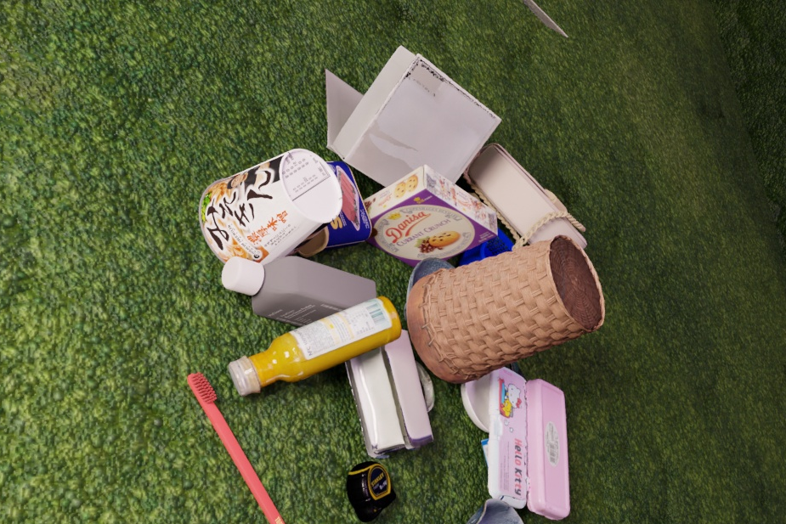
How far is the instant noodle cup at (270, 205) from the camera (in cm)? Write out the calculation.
Opposite edges: (204, 237), (337, 181)
Real size ≈ 16.2 cm
Size in pixels = sqrt((337 - 204)^2 + (237 - 181)^2) = 144 px
Focal length ≈ 780 px
Depth = focal length * real size / size in pixels = 780 * 16.2 / 144 = 87.8 cm
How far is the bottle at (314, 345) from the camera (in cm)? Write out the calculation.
Opposite edges: (232, 381), (397, 312)
Real size ≈ 19.3 cm
Size in pixels = sqrt((397 - 232)^2 + (381 - 312)^2) = 179 px
Depth = focal length * real size / size in pixels = 780 * 19.3 / 179 = 84.1 cm
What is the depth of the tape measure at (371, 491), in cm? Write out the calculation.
Opposite edges: (353, 466), (378, 515)
Real size ≈ 6.3 cm
Size in pixels = sqrt((378 - 353)^2 + (515 - 466)^2) = 55 px
Depth = focal length * real size / size in pixels = 780 * 6.3 / 55 = 89.3 cm
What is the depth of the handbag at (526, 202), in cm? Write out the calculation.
Opposite edges: (488, 144), (582, 248)
Real size ≈ 22.5 cm
Size in pixels = sqrt((582 - 488)^2 + (248 - 144)^2) = 140 px
Depth = focal length * real size / size in pixels = 780 * 22.5 / 140 = 125.4 cm
